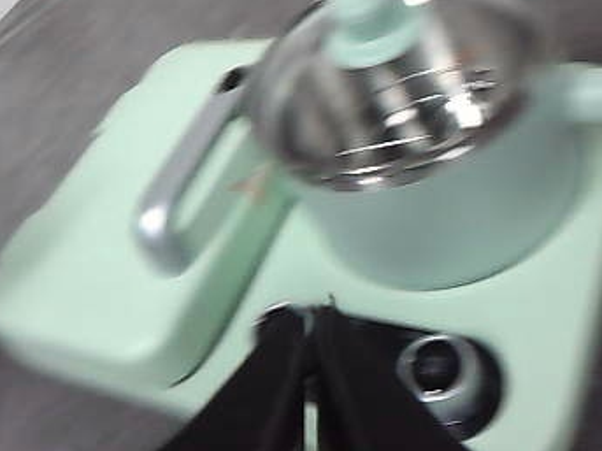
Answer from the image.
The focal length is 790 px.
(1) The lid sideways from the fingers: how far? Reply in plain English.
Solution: 4.6 cm to the right, more or less.
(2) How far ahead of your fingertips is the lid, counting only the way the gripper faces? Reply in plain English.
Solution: Something like 25.2 cm.
